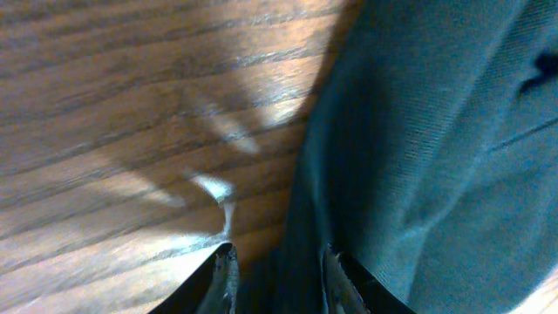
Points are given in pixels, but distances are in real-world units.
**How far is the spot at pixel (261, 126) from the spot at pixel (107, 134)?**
1.8 inches.

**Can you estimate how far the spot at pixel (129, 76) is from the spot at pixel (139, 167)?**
1.1 inches.

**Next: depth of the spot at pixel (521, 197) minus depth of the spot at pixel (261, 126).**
1.4 inches.

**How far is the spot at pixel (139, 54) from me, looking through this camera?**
3.0 inches.

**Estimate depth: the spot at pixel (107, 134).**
3.2 inches.

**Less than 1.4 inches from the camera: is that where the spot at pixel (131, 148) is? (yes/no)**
No.

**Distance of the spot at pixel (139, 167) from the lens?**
3.4 inches.

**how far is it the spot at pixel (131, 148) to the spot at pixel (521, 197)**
6.6 inches.

